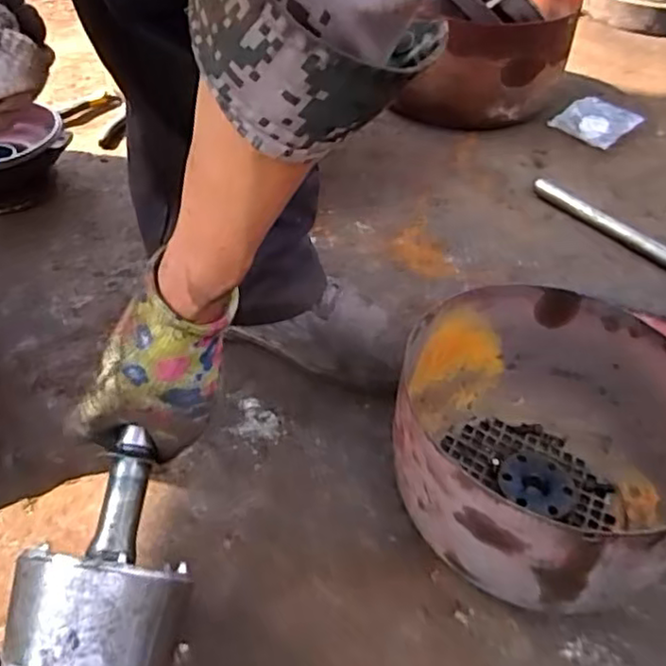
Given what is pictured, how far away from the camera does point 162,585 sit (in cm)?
37.5

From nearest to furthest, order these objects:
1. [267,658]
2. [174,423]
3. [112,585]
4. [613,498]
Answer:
[112,585]
[174,423]
[267,658]
[613,498]

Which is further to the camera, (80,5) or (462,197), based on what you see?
(462,197)

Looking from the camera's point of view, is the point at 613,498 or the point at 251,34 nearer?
the point at 251,34

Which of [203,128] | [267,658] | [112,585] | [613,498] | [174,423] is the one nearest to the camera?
[203,128]

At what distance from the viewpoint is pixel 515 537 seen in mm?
418

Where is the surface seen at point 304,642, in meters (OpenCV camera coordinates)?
(-0.021, 0.197, 0.466)

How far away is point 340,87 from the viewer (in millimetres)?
266

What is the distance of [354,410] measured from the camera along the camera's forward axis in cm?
59.9

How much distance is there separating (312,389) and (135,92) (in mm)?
305

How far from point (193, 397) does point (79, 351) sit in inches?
10.79

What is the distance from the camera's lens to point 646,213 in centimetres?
87.2

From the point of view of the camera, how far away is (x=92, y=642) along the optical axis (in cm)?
35.3

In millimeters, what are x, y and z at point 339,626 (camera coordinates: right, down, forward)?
(2, 189, 474)

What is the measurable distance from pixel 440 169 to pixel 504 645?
0.604 metres

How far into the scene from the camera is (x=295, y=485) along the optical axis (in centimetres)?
54.5

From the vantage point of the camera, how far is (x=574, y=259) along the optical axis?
785 mm

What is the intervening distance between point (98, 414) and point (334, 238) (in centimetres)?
42.4

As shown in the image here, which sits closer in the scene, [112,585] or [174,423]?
[112,585]

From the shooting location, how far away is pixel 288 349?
611 millimetres

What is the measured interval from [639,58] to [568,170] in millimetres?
526

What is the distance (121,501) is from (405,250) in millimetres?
452

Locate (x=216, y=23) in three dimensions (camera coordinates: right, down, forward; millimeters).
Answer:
(-50, -133, 263)
